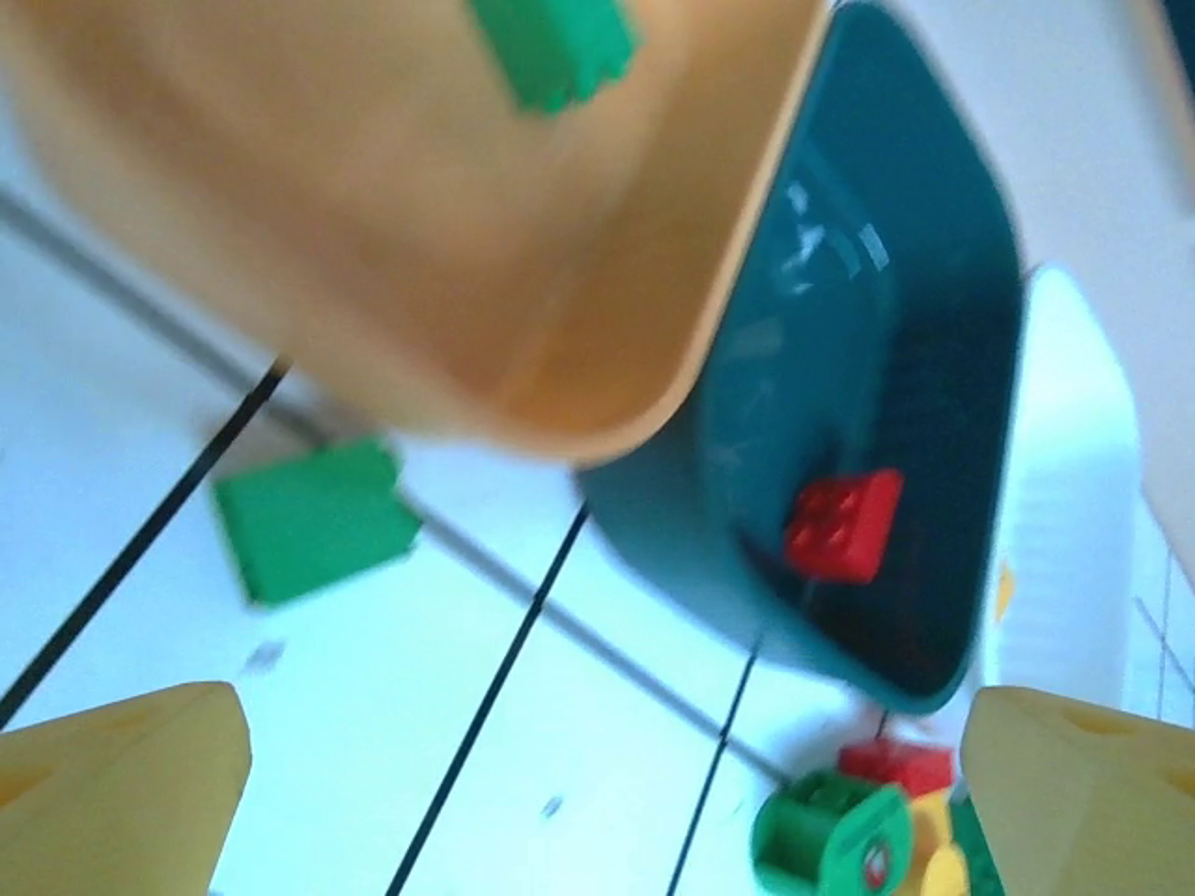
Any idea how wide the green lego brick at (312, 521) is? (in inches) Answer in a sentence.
From the image, the width of the green lego brick at (312, 521) is estimated at 1.5 in.
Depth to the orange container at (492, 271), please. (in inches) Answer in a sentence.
The orange container at (492, 271) is at a depth of 8.8 in.
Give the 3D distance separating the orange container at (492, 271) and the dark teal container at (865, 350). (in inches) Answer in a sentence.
The Euclidean distance from the orange container at (492, 271) to the dark teal container at (865, 350) measures 8.3 in.
